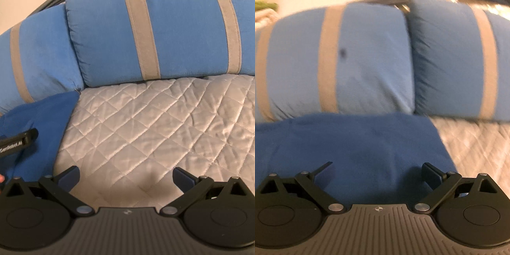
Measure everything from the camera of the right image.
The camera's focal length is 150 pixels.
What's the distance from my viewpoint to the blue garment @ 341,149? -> It's roughly 18.8 cm from the lens.
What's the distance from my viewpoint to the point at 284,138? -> It's roughly 20.0 cm from the lens.
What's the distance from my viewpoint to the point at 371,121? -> It's roughly 23.7 cm from the lens.
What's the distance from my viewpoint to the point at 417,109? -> It's roughly 33.1 cm from the lens.
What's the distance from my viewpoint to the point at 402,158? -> It's roughly 17.4 cm from the lens.
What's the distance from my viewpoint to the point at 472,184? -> It's roughly 7.3 cm from the lens.
